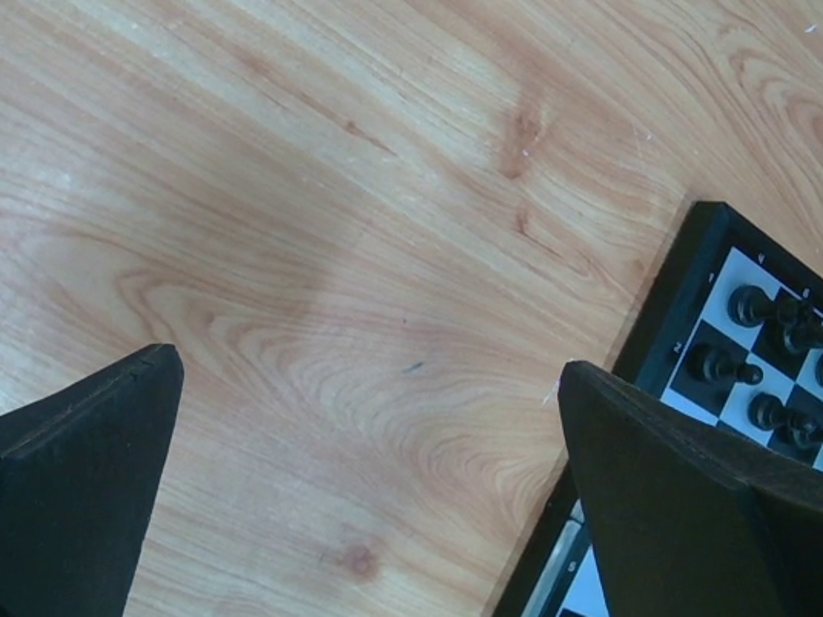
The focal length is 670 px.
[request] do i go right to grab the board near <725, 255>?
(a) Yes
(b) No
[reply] a
